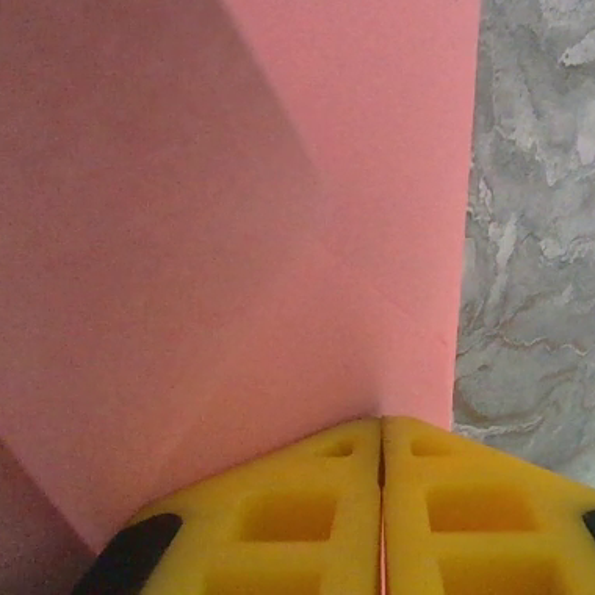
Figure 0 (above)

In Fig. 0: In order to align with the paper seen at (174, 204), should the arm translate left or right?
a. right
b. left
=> b.
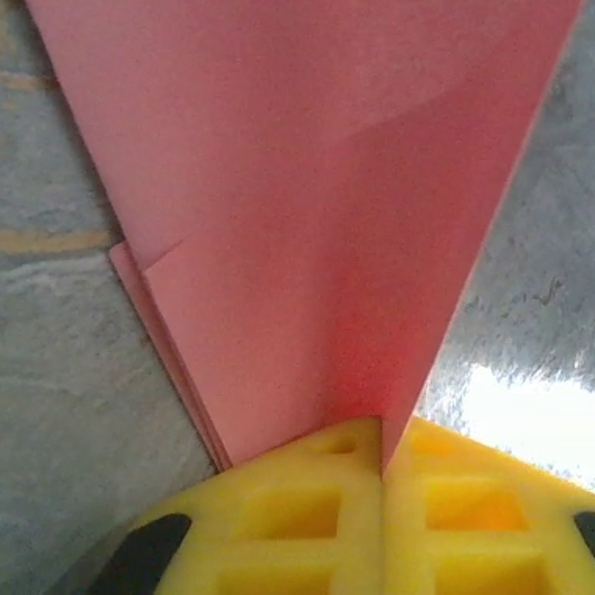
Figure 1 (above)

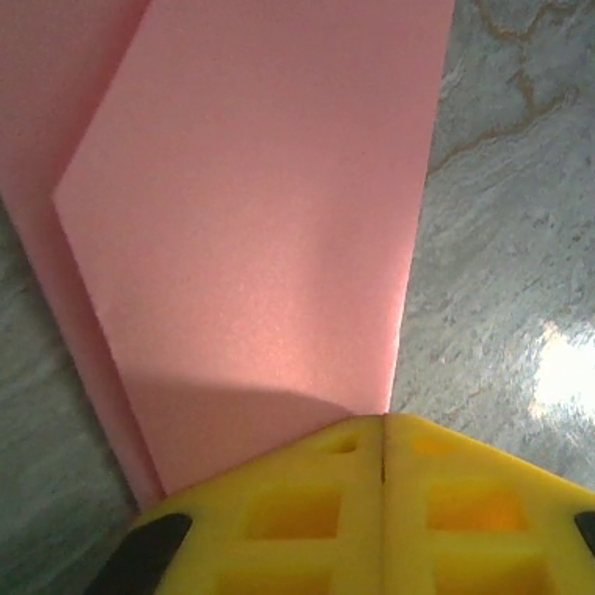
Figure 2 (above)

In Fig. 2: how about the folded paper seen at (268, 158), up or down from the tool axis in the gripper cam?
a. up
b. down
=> a.
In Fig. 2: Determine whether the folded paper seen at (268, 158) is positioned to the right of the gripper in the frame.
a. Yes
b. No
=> b.
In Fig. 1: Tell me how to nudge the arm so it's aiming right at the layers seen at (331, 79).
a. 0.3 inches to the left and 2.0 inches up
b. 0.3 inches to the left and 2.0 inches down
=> a.
